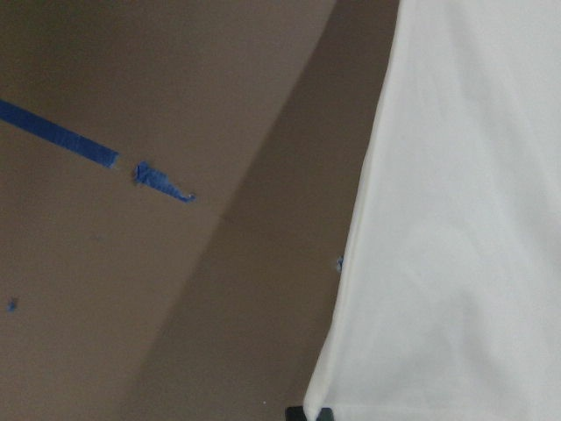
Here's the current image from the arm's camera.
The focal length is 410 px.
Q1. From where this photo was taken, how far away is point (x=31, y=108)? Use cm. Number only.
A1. 22.0

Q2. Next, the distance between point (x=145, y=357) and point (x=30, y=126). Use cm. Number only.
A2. 14.5

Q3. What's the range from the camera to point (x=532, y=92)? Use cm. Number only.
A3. 27.1

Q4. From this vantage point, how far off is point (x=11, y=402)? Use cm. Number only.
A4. 23.2

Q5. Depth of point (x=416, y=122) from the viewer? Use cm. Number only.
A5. 26.2

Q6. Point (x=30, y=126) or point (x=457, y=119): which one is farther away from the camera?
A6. point (x=457, y=119)

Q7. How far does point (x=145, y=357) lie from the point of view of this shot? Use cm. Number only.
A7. 24.2

